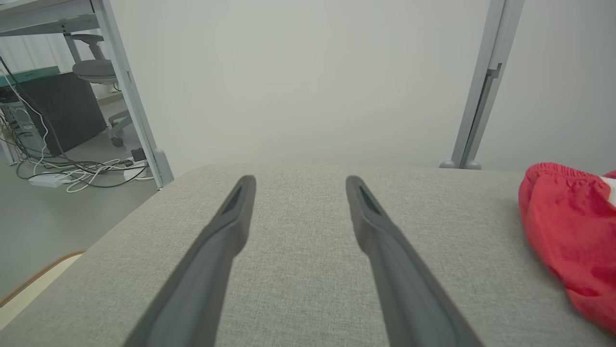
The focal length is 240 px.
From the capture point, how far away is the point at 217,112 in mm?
733

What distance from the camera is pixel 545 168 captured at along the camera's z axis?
0.828ft

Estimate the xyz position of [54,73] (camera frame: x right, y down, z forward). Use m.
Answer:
(-1.565, -0.579, 1.359)

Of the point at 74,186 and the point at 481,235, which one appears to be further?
the point at 74,186

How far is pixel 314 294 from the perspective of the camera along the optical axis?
20.5cm

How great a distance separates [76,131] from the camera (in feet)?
4.80

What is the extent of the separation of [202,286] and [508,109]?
771 millimetres

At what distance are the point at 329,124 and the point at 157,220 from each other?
0.50 m

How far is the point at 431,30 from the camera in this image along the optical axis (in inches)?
20.95

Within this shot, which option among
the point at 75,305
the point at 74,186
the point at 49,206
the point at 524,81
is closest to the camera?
the point at 75,305

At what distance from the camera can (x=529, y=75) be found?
0.54 m

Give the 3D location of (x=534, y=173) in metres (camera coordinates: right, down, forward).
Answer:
(0.263, 0.007, 0.264)

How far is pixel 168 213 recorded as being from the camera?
1.084ft

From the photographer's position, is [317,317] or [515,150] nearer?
[317,317]

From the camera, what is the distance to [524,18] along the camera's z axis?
19.24 inches

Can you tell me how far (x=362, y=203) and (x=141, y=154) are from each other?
57.77 inches

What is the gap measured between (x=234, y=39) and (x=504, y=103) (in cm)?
71.5

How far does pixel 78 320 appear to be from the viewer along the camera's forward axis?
0.20 metres

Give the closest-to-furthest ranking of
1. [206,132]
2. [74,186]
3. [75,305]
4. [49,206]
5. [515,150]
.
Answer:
[75,305], [515,150], [206,132], [49,206], [74,186]

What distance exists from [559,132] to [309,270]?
0.77 metres

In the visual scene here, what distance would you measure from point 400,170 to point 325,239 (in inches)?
8.57

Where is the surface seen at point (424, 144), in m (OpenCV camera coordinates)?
(0.329, -0.063, 0.665)

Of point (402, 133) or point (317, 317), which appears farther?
point (402, 133)
